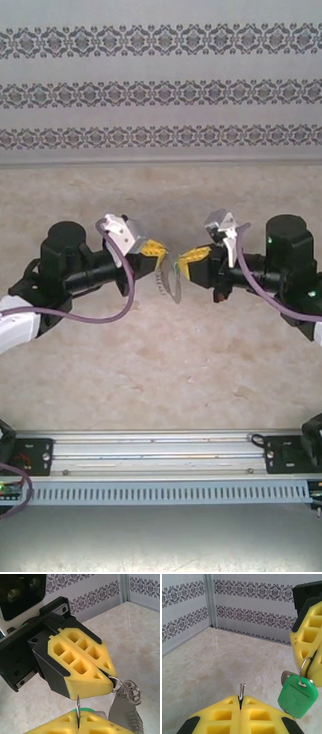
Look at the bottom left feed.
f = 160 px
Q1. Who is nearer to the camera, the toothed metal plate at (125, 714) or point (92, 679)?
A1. point (92, 679)

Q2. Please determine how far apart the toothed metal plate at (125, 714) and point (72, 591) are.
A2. approx. 26.9 inches

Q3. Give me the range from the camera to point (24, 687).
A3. approx. 20.4 inches

